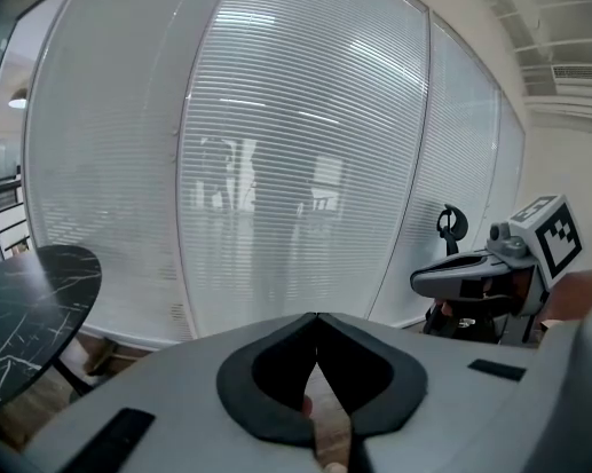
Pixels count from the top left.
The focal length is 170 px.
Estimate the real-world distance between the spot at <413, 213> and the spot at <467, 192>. 25.2 inches
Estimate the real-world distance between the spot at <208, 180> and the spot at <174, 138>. 8.0 inches
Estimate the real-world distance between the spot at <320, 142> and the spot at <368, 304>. 39.9 inches
